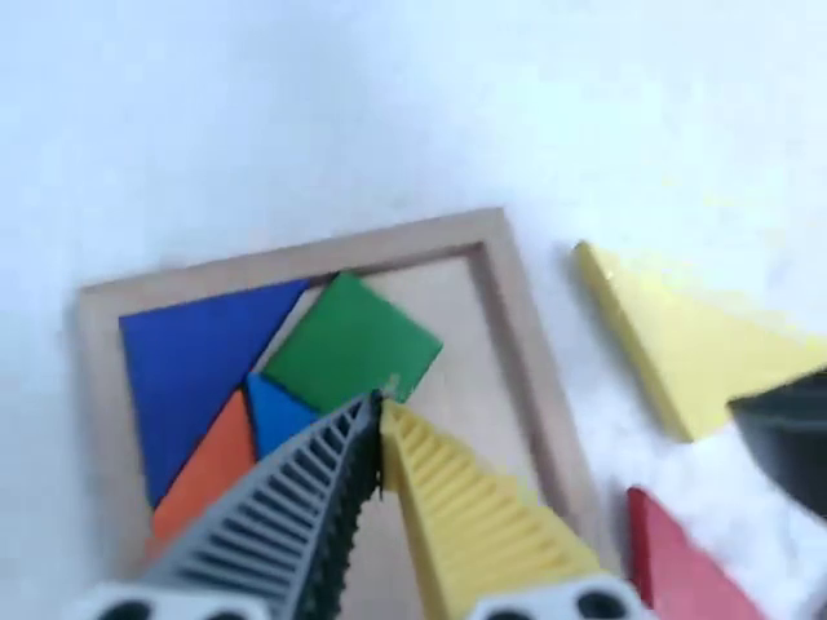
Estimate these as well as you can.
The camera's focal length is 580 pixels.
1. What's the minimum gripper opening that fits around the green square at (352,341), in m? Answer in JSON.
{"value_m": 0.036}
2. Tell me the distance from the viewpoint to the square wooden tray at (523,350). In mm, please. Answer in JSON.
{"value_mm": 170}
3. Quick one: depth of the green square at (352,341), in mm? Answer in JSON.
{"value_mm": 159}
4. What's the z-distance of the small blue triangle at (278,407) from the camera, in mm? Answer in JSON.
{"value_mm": 151}
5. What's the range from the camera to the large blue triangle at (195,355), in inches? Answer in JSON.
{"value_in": 5.9}
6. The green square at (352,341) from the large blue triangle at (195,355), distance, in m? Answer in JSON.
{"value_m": 0.040}
